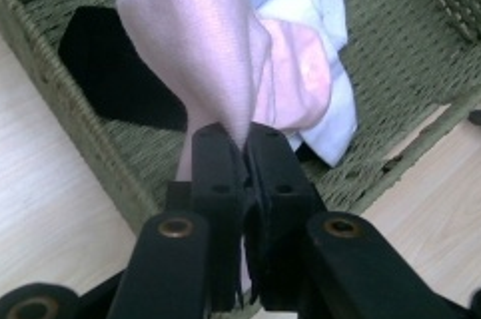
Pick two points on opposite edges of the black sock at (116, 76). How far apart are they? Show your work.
True span ≈ 9.8 cm
Edge pixels: (73, 16), (153, 128)
Apparent span = √((153 - 73)² + (128 - 16)²) = 138 px
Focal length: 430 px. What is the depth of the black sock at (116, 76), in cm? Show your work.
Depth = focal length · true span / apparent span = 430 · 9.8 / 138 = 30.5 cm
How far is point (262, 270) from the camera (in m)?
0.084
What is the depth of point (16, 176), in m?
0.302
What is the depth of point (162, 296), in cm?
5.6
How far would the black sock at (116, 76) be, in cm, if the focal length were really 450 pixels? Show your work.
Depth = focal length · true span / apparent span = 450 · 9.8 / 138 = 32.0 cm
